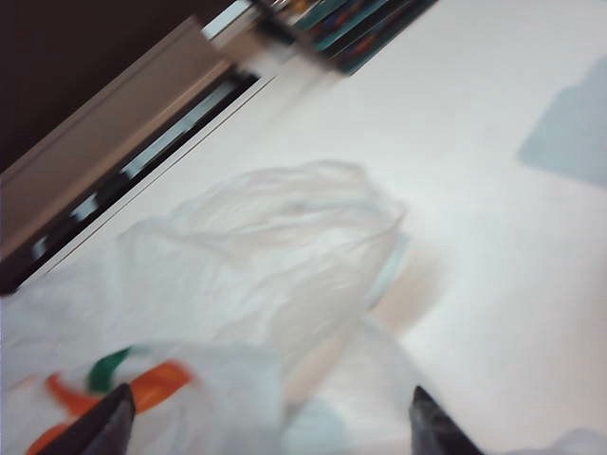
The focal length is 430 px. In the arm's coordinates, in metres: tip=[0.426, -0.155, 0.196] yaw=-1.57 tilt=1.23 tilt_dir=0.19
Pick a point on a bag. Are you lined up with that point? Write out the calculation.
Bag: pixel (275, 257)
Spot straight below the gripper: below the image
Offset right in the image ≈ -0.080 m
Offset up in the image ≈ 0.139 m
Image right, in the arm's axes = (cos(yaw), sin(yaw)) = (cos(-1.57), sin(-1.57)) = (0.001, -1.000)
Image up, in the arm's axes = (-sin(yaw), cos(yaw)) = (1.000, 0.001)
Move = offset right · image right + offset up · image up = -0.080 · (0.001, -1.000) + 0.139 · (1.000, 0.001) = (0.139, 0.080) m
Goal = tip + move = (0.426, -0.155) + (0.139, 0.080) = (0.565, -0.075) m
Length of the move = √(0.139² + 0.080²) = 0.160 m
Lined up (within 0.02 m)? 0.160 ≥ 0.02, so no
